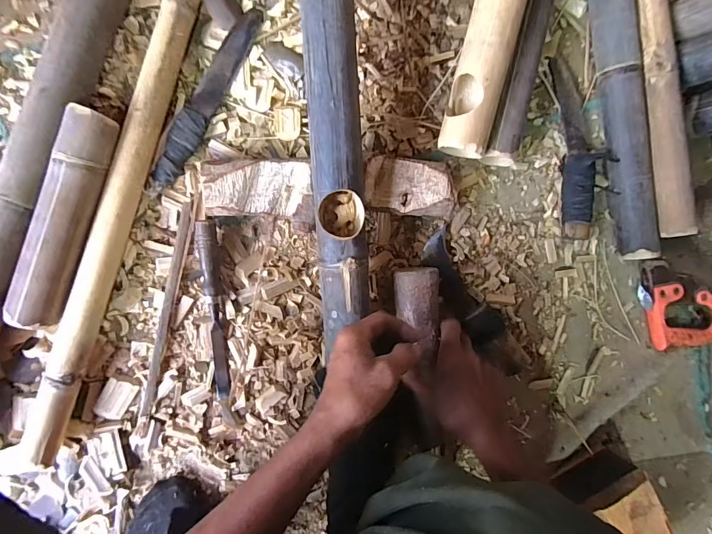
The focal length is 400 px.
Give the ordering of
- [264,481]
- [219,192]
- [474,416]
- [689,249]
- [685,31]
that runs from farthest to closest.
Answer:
[689,249]
[685,31]
[219,192]
[474,416]
[264,481]

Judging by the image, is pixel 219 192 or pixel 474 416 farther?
pixel 219 192

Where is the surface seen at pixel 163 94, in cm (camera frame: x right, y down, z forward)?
(-23.8, -21.3, 50.8)

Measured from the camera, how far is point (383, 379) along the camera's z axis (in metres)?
0.357

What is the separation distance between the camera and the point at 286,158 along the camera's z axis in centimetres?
55.5

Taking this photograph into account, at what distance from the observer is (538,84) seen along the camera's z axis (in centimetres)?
60.3

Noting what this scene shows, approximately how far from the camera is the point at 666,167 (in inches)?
21.83

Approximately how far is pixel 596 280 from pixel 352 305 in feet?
1.343

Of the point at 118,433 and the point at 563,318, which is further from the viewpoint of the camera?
the point at 563,318

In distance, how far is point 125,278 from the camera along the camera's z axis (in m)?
0.530

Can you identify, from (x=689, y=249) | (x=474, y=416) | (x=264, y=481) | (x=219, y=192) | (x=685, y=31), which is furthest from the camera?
(x=689, y=249)

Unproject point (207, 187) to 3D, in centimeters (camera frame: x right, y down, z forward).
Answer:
(-17.7, -9.4, 48.3)

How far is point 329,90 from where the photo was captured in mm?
452

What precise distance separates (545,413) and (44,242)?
72.1 cm

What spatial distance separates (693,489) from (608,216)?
0.501m

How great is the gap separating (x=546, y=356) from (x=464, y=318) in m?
0.158

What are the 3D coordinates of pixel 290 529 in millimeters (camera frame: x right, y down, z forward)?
(-95, 389, 573)

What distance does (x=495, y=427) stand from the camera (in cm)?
43.0

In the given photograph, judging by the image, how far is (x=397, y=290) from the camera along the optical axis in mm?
532

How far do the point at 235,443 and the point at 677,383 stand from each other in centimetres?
71.2

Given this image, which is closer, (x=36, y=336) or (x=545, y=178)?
(x=36, y=336)

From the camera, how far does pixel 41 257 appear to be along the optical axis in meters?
0.465

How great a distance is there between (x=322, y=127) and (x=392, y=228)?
180 millimetres
